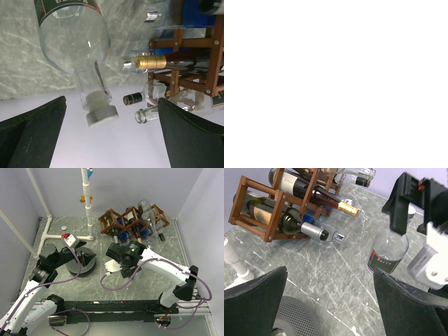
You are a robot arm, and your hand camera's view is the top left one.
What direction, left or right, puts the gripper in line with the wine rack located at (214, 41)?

Right

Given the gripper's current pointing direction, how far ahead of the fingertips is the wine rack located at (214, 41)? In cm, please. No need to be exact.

18 cm

